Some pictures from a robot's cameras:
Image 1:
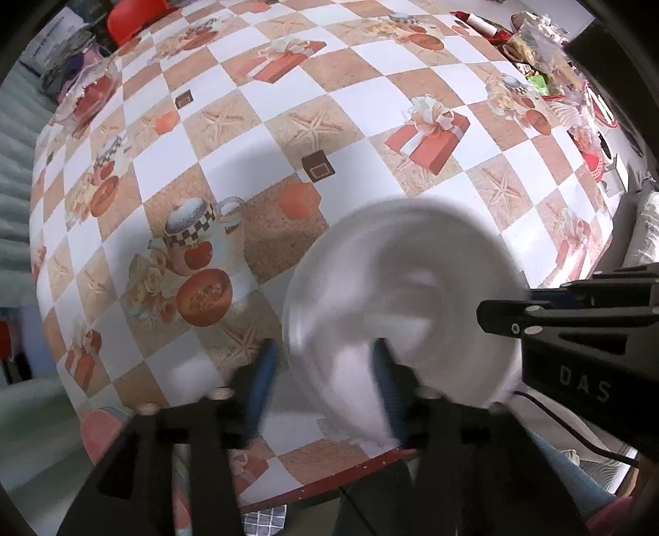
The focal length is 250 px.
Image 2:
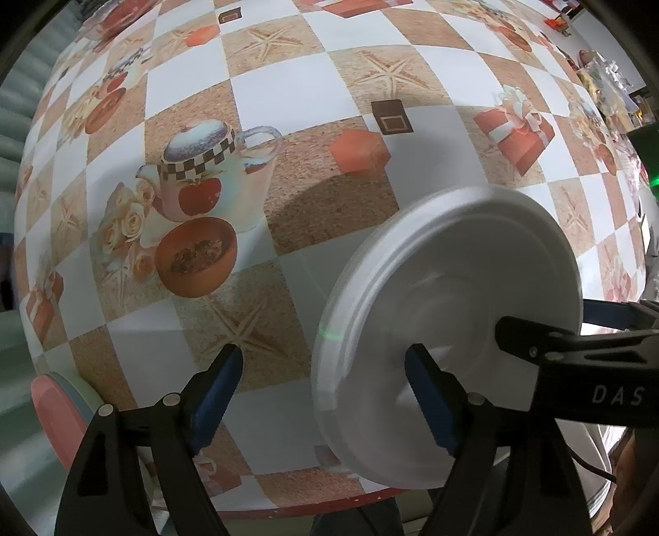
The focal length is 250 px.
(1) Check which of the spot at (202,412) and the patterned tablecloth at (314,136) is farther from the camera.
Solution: patterned tablecloth at (314,136)
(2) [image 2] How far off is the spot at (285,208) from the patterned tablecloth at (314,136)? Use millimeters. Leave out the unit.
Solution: 47
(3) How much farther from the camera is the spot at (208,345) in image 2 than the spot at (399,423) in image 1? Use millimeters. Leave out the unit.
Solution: 65
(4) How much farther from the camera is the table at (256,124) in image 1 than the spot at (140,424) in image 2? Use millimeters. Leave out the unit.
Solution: 125
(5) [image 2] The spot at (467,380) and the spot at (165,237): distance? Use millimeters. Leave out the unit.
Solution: 204
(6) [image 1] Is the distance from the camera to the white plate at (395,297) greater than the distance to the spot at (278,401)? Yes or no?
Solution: no
